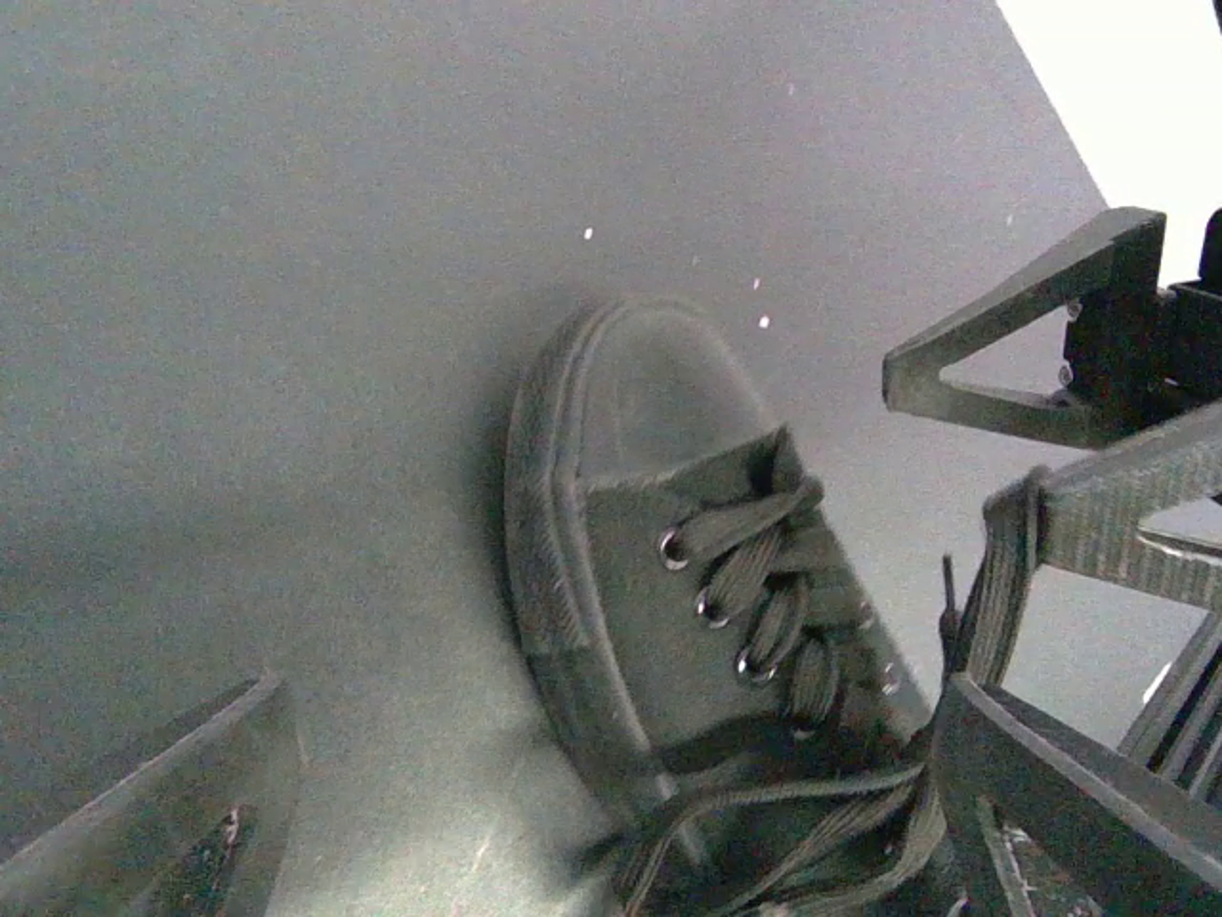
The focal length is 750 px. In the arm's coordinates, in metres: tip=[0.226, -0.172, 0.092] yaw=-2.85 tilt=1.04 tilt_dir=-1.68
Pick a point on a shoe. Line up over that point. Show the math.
Shoe: at (732, 698)
Going straight down, the gripper lands at: (393, 767)
Error right in the image: about 0.066 m
Error up in the image: about 0.017 m
Image right, in the arm's axes = (cos(yaw), sin(yaw)) = (cos(-2.85), sin(-2.85)) = (-0.958, -0.287)
Image up, in the arm's axes = (-sin(yaw), cos(yaw)) = (0.287, -0.958)
Move = error right * image right + error up * image up = 0.066 * (-0.958, -0.287) + 0.017 * (0.287, -0.958) = (-0.058, -0.035) m
Target = tip + move = (0.226, -0.172) + (-0.058, -0.035) = (0.168, -0.207) m
Distance to move = sqrt((-0.058)^2 + (-0.035)^2) = 0.068 m
Lined up before the move (within 0.02 m)? 0.068 >= 0.02, so no
